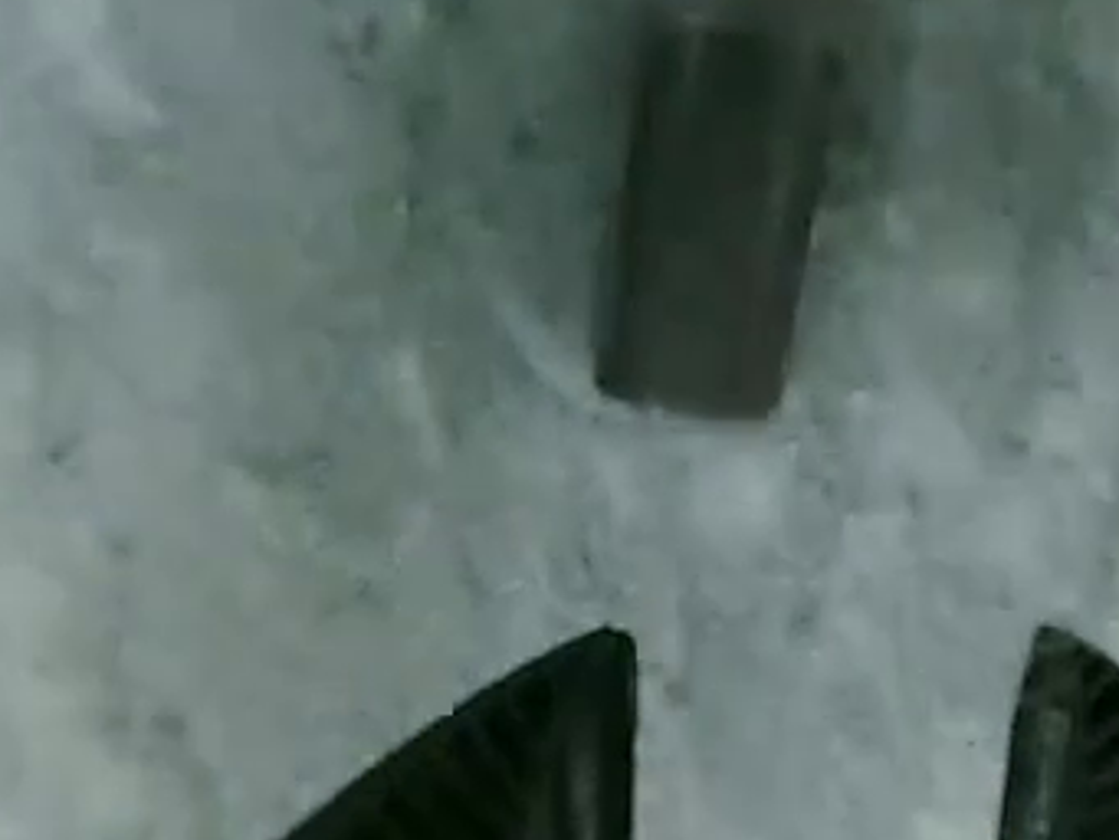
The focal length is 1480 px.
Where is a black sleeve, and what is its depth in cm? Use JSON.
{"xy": [717, 214], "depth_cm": 13.1}
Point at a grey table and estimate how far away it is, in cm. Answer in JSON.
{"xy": [60, 267], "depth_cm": 14.1}
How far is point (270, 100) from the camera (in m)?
0.138
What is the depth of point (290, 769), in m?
0.150
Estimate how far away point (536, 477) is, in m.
0.146
